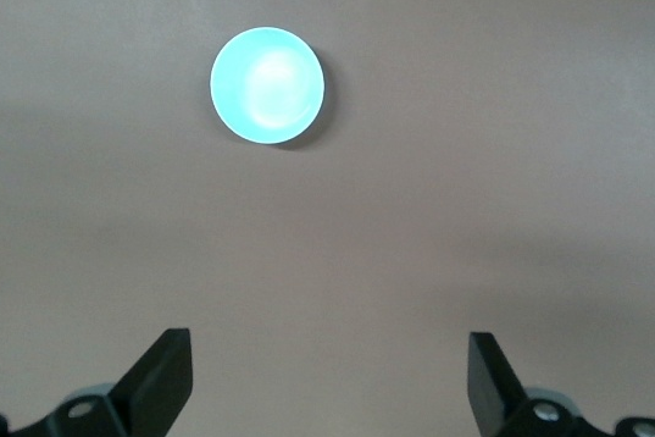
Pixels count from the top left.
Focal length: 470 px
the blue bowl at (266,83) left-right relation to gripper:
left
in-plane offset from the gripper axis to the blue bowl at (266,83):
9.7 cm to the left, 11.4 cm up
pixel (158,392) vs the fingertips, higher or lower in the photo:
lower
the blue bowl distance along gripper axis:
38.4 cm
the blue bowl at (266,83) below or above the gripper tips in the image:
above
